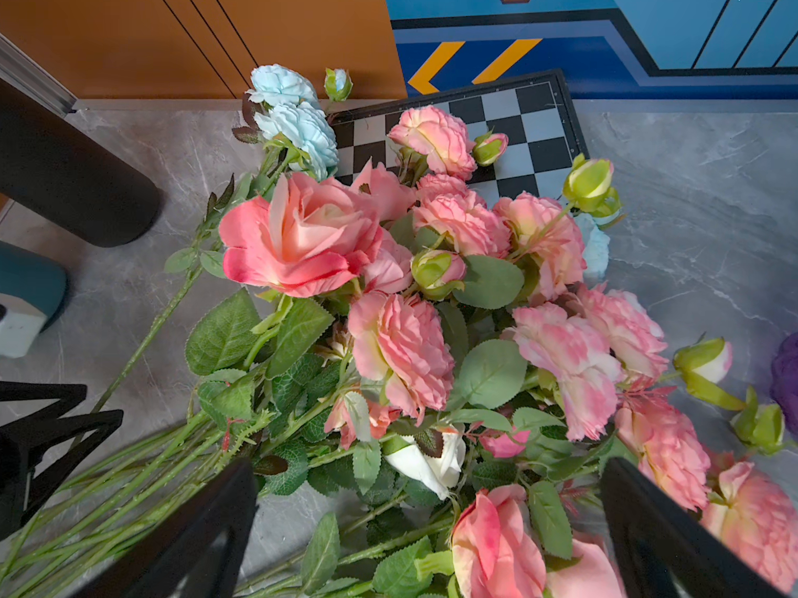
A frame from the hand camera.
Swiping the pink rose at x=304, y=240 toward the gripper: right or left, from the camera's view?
right
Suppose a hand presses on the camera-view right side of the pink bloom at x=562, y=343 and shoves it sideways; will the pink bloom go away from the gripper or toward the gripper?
toward the gripper
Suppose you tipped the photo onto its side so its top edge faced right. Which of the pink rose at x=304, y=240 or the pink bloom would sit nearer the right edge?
the pink rose
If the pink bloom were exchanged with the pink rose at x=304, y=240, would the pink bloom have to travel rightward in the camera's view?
no
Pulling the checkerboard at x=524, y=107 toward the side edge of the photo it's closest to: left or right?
right
